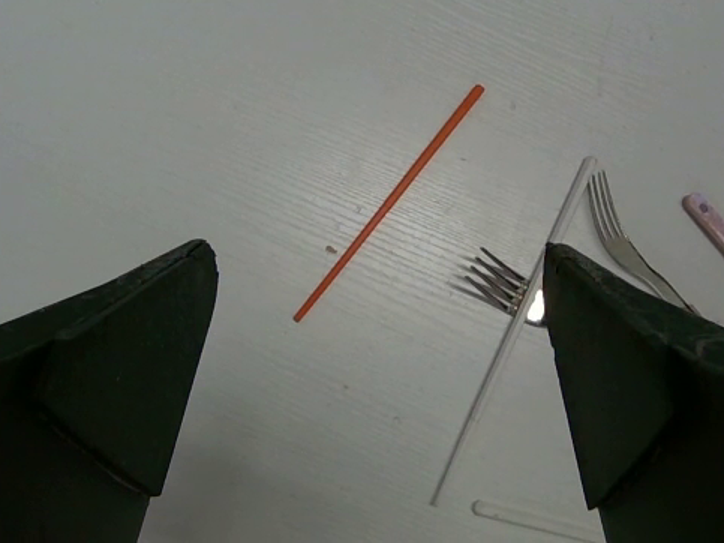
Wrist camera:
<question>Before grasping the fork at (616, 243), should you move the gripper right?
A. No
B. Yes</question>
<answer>B. Yes</answer>
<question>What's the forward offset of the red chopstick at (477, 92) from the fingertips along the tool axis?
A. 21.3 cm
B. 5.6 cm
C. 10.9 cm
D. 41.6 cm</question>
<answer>A. 21.3 cm</answer>
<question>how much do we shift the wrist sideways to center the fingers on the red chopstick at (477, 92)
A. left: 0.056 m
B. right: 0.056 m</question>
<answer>B. right: 0.056 m</answer>
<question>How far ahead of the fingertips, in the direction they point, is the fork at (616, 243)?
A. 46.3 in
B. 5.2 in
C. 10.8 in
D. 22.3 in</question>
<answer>B. 5.2 in</answer>
